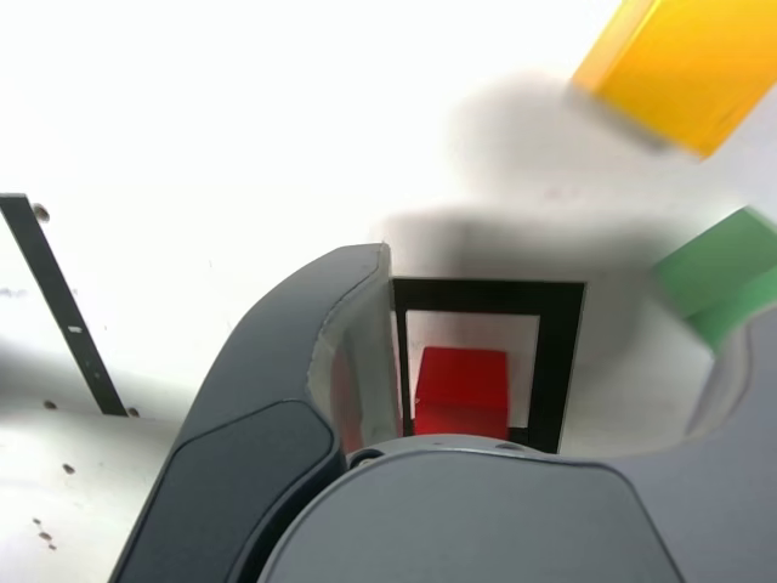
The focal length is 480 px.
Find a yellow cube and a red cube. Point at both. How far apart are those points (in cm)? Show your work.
Yellow cube: pixel (681, 62), depth: about 12.9 cm
Red cube: pixel (461, 390), depth: about 20.7 cm
Difference in the image plane: about 11.6 cm
Depth difference = 20.7 - 12.9 = 7.8 cm
Straight-line distance = sqrt(difference in the image plane^2 + depth difference^2) = sqrt(11.6^2 + 7.8^2) = 14.0 cm
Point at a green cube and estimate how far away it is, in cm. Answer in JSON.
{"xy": [721, 278], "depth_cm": 16.2}
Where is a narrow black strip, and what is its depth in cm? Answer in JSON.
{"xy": [55, 304], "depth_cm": 26.8}
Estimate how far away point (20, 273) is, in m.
0.261
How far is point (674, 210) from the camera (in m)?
0.182
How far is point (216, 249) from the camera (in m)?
0.230
